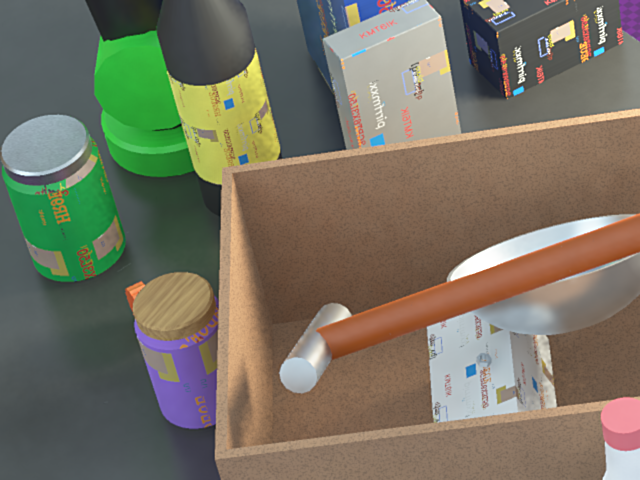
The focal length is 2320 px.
From the lens, the jar at (x=62, y=198) is about 1.91 metres away.
Straight-line distance, the hammer at (x=451, y=299) to the jar at (x=62, y=198): 0.43 metres.
The camera sees the hammer at (x=451, y=299) at a depth of 1.61 metres.
The spot at pixel (x=7, y=217) has a depth from the camera of 2.06 metres.
From the lens, the spot at pixel (x=160, y=79) is about 1.99 metres away.
The scene depth at the spot at pixel (x=273, y=156) is 1.98 metres.
The distance from the camera to the spot at pixel (x=107, y=276) is 1.98 metres.
The distance of the spot at pixel (x=107, y=276) from the spot at pixel (x=629, y=348) is about 0.46 metres.
